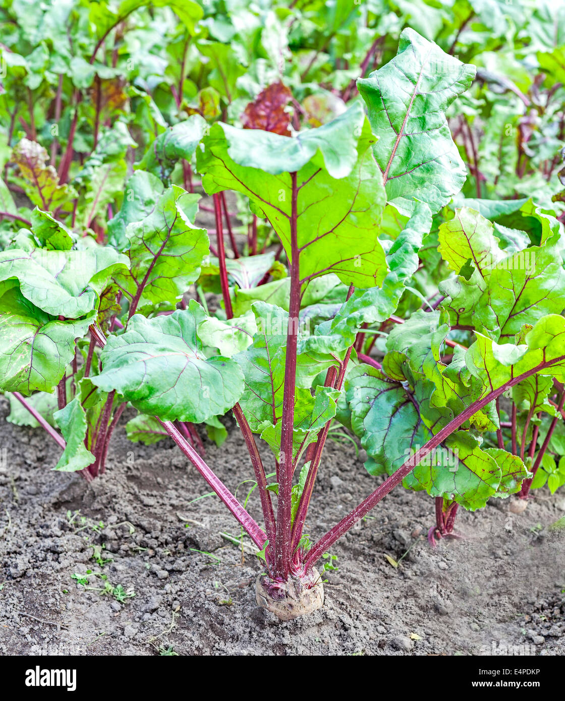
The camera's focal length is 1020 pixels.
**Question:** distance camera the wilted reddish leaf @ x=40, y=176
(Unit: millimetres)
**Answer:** 1393

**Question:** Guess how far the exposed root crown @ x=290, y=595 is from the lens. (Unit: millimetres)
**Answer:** 945

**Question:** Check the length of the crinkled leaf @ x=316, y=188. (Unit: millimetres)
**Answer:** 171

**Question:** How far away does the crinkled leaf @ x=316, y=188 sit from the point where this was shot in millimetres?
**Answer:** 814

